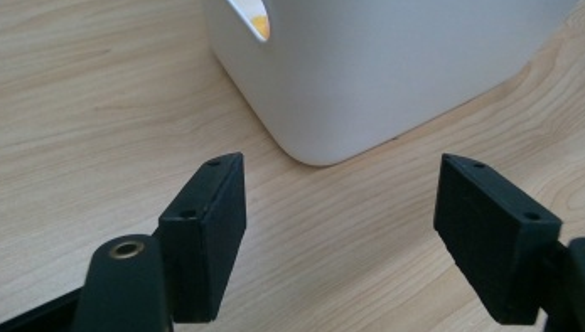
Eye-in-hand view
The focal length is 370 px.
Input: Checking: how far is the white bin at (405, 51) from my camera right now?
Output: 17 centimeters
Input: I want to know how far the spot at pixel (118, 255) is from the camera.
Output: 7 centimeters
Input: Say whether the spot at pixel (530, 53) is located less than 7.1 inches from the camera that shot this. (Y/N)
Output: N
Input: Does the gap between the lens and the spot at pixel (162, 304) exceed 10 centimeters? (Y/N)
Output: N
